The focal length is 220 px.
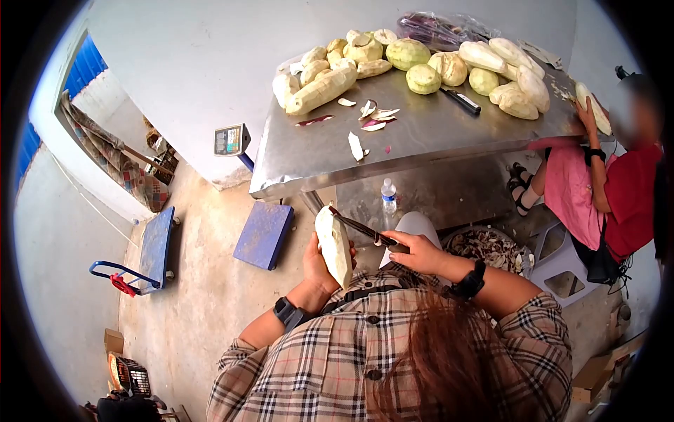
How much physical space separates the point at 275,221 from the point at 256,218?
0.484 ft

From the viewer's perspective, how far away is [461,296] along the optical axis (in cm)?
32.3

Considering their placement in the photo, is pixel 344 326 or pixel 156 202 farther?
pixel 156 202

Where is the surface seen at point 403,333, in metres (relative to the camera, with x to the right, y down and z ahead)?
(0.065, 0.129, 0.193)

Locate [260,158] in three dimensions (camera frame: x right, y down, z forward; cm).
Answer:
(-19.7, -12.7, 48.7)

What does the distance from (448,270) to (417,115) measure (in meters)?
0.341

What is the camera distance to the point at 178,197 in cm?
184.5

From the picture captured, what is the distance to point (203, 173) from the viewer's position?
5.153 ft

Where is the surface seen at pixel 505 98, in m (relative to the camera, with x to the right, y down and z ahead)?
(0.370, -0.251, 0.329)

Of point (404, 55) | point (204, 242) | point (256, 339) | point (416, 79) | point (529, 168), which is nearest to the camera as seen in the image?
point (256, 339)

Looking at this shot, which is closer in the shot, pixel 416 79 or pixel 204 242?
pixel 416 79

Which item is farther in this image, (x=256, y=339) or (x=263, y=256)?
(x=263, y=256)

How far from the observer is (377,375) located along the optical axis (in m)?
0.159

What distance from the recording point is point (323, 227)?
40.5 cm

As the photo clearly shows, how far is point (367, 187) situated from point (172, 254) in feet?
6.046

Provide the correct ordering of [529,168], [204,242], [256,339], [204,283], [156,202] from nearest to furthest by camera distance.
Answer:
[256,339] < [529,168] < [204,283] < [204,242] < [156,202]

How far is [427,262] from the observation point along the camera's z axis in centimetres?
35.2

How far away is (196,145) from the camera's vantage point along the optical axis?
1.283 metres

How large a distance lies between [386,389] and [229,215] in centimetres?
162.8

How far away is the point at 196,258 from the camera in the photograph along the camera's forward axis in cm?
138.8

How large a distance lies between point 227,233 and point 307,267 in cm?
129.0

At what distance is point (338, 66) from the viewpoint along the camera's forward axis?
56.6 cm

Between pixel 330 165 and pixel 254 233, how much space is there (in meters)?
0.989
